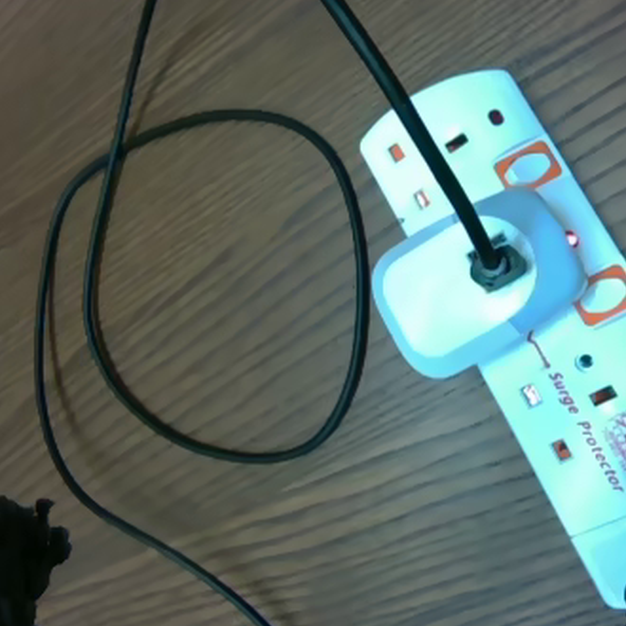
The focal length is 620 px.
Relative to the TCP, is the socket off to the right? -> Yes
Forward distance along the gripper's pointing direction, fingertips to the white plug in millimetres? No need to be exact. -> 117 millimetres
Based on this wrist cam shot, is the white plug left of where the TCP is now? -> No
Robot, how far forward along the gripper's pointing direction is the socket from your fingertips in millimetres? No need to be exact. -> 111 millimetres
